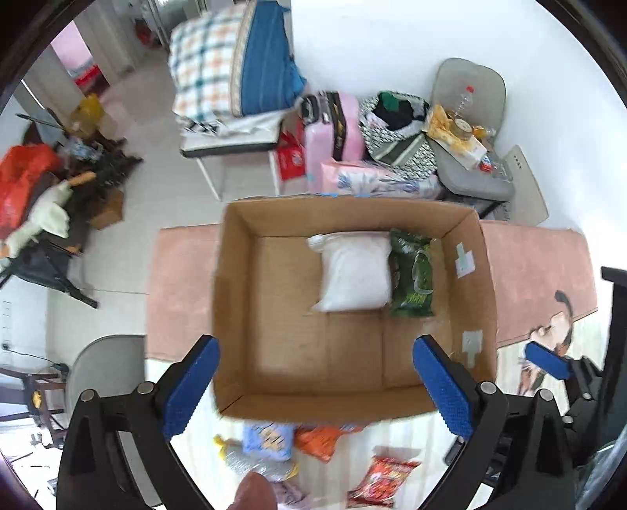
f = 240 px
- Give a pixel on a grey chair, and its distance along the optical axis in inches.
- (x=468, y=176), 29 inches
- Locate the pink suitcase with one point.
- (x=333, y=130)
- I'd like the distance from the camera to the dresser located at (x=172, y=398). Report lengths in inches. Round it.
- I don't see the dresser anywhere in the frame.
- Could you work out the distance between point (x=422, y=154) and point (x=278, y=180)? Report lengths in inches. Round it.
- The segment joining point (x=422, y=154) and point (x=278, y=180) has a length of 26 inches.
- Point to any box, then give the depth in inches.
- (x=243, y=243), 13 inches
